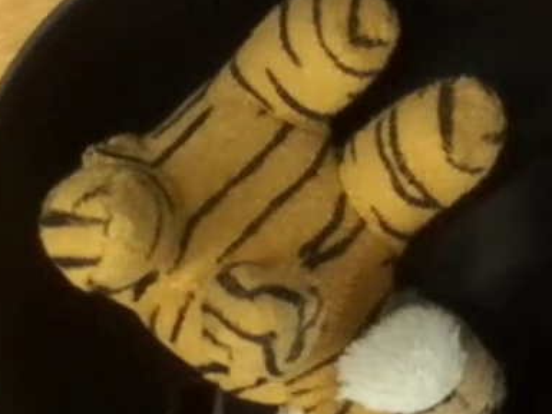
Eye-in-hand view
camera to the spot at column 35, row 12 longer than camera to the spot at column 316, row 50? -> yes
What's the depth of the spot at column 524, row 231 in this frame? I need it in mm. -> 290 millimeters
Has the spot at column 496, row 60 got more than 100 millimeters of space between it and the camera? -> yes
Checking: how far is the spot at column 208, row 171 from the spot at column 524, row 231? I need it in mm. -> 91 millimeters
